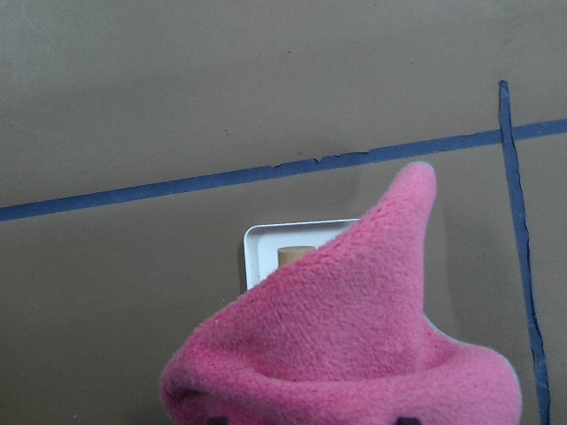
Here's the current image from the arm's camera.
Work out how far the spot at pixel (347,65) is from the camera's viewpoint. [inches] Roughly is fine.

Close to 12 in.

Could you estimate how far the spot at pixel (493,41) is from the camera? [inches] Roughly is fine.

Approximately 12 in.

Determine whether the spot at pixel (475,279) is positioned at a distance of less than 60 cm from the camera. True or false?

True.

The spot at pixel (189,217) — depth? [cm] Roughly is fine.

Around 30 cm.

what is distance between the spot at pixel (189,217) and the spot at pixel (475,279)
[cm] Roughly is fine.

Best guess: 21 cm.

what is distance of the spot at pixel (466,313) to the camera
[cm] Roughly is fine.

About 30 cm from the camera.

